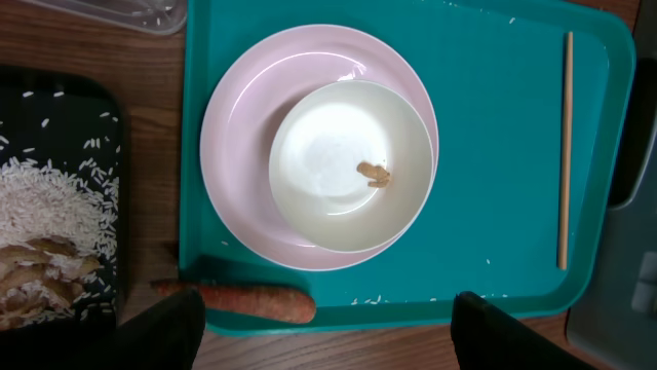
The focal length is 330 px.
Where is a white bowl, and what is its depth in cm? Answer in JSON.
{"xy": [352, 124], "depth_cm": 26.9}
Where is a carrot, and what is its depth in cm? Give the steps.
Pixel: (279, 303)
Edge pixels: (152, 282), (315, 309)
Apparent size = √((315 − 152)² + (309 − 282)²) = 165 px
Real size ≈ 12.3 cm
Depth = focal length × real size ÷ apparent size = 330 × 12.3 ÷ 165 = 24.6 cm
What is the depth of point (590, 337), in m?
0.36
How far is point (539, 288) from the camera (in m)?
0.36
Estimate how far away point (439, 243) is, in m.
0.32
